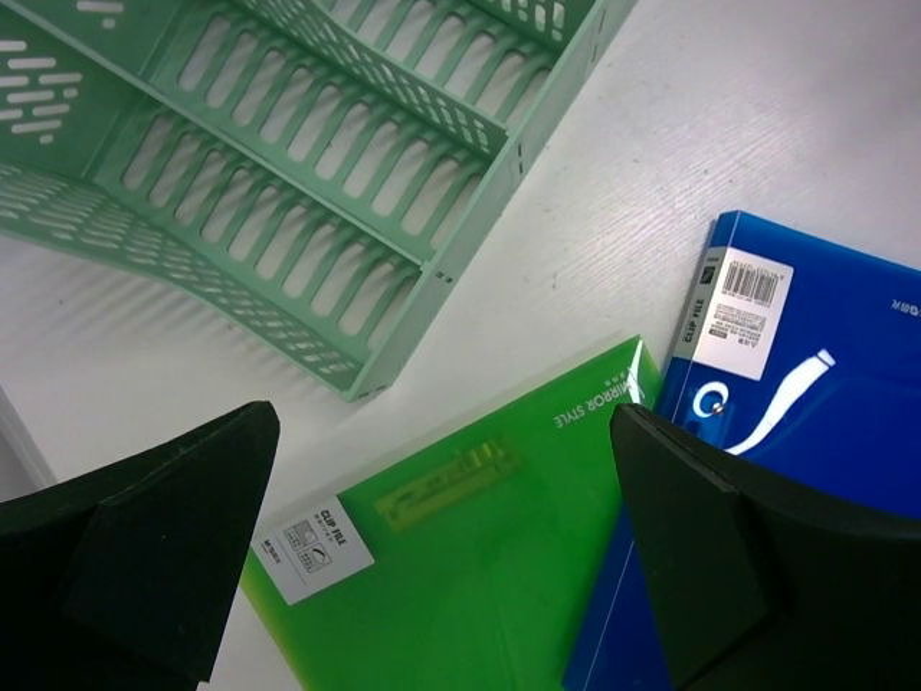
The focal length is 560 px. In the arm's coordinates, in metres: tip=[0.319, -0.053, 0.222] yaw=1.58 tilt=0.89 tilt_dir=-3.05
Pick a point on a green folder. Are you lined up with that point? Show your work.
Green folder: at (475, 562)
Where the gripper would land if lowered straight down: (495, 378)
Gap right in the picture ≈ -0.014 m
Gap up in the picture ≈ -0.119 m
Picture right, in the arm's axes = (cos(yaw), sin(yaw)) = (cos(1.58), sin(1.58)) = (-0.009, 1.000)
Picture up, in the arm's axes = (-sin(yaw), cos(yaw)) = (-1.000, -0.009)
Move = gap right · picture right + gap up · picture up = -0.014 · (-0.009, 1.000) + (-0.119) · (-1.000, -0.009) = (0.119, -0.013) m
Goal = tip + move = (0.319, -0.053) + (0.119, -0.013) = (0.438, -0.066) m
Length of the move = √(0.119² + (-0.013)²) = 0.120 m
Lined up (within 0.02 m)? 0.120 ≥ 0.02, so no
